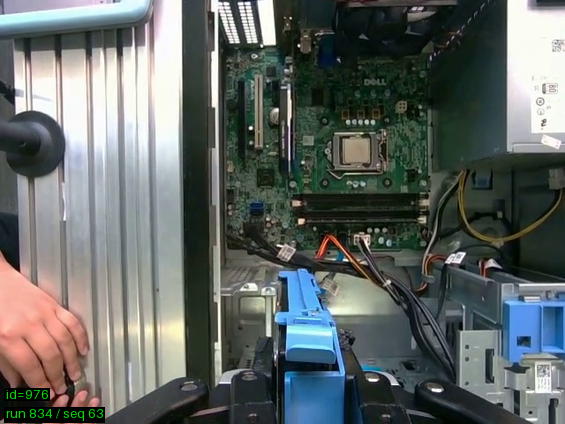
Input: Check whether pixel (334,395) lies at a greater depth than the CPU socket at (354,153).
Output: No
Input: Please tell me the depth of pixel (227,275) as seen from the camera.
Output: Approx. 0.364 metres
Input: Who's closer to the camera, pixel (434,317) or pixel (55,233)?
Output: Pixel (434,317)
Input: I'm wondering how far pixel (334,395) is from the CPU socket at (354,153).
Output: Approx. 0.333 metres
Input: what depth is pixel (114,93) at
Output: Approx. 0.439 metres
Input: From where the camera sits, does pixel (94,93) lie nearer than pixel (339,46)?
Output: No
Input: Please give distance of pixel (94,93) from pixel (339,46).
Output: Approx. 0.310 metres
